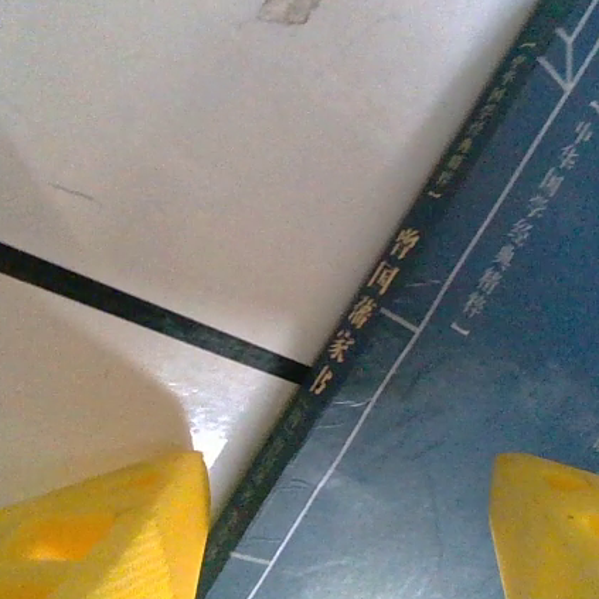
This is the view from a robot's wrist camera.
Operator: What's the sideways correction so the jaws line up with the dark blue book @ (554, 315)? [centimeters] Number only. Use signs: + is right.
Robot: 4.2
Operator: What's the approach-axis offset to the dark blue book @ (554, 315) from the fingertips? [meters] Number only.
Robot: 0.029
